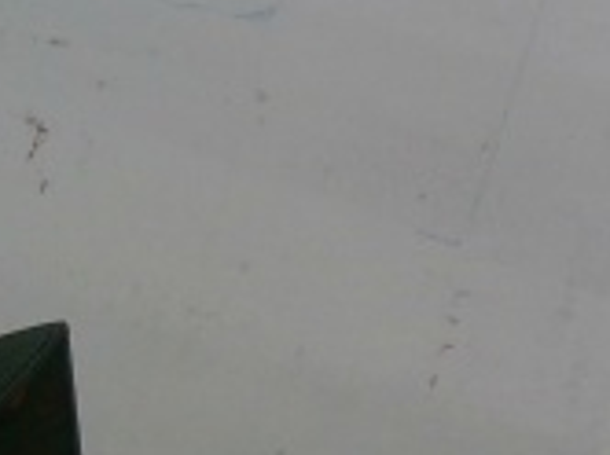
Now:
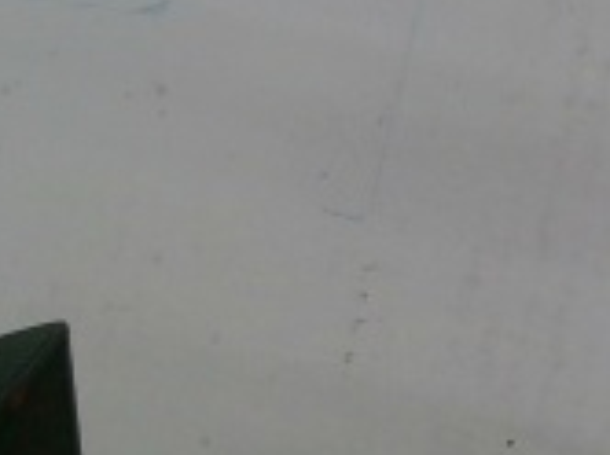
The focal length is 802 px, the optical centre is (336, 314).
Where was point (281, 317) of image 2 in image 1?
[367, 335]
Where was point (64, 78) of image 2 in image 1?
[162, 78]
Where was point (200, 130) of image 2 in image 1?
[298, 141]
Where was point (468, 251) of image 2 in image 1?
[563, 284]
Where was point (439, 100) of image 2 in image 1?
[545, 131]
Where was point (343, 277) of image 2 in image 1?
[434, 300]
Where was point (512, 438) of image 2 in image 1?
out of view
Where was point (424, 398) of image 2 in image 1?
[507, 427]
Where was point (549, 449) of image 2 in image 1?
out of view
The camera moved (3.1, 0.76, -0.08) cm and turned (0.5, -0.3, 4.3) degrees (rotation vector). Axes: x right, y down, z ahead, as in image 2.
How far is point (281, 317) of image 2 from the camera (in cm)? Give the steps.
Match in image 1: (367, 335)
Lens distortion: small
Without the rotation = (367, 335) rotated by (-0.5, 0.3, -4.3) degrees = (373, 339)
Parallax in x = 373 − 281 = 92 px
Pixels from centre = 373 − 336 = 37 px
Depth = (focal length × move right − pixels from centre × move ahead) ÷ parallax = (802 × 3.1 − 37 × (-0.08)) ÷ 92 = (2486.2 − (-2.96)) ÷ 92 = 2489.16 ÷ 92 = 27.1 cm
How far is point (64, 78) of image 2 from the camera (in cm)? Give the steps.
Match in image 1: (162, 78)
Lens distortion: small
Without the rotation = (162, 78) rotated by (-0.5, 0.3, -4.3) degrees = (150, 99)
Parallax in x = 150 − 64 = 86 px
Pixels from centre = 150 − 336 = -186 px
Depth = (focal length × move right − pixels from centre × move ahead) ÷ parallax = (802 × 3.1 − (-186) × (-0.08)) ÷ 86 = (2486.2 − 14.88) ÷ 86 = 2471.32 ÷ 86 = 28.7 cm
